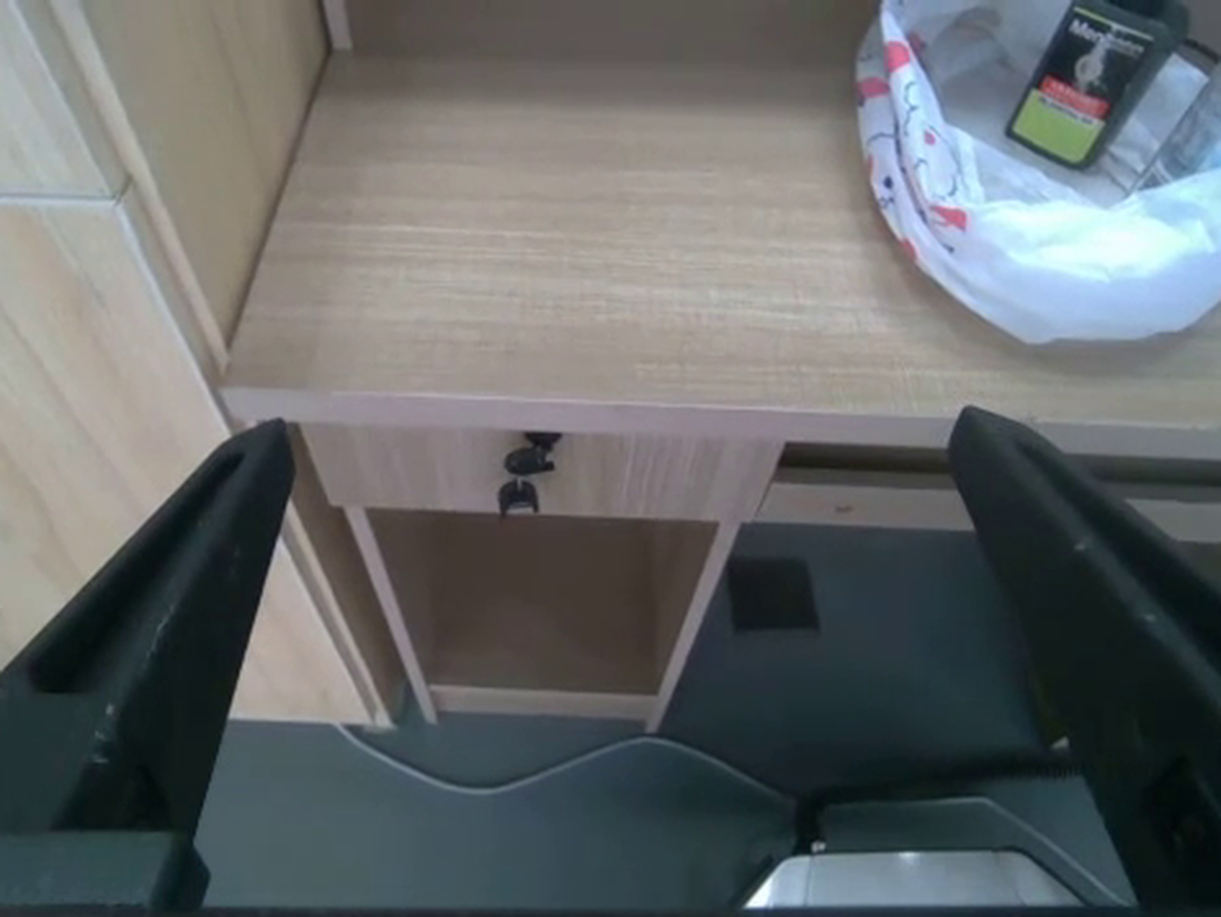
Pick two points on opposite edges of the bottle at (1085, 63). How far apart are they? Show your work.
Real size: about 6.3 cm
Endpoints: (1051, 43), (1141, 97)
Size in the image = sqrt((1141 - 1051)^2 + (97 - 43)^2) = 105 px
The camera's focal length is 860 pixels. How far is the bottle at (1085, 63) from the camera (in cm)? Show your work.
Distance = focal length * real size / size in the image = 860 * 6.3 / 105 = 51.6 cm
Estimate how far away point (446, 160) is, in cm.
55.8
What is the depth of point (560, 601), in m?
1.03
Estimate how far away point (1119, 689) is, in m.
0.09
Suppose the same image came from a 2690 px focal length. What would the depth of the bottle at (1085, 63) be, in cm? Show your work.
Distance = focal length * real size / size in the image = 2690 * 6.3 / 105 = 161.4 cm
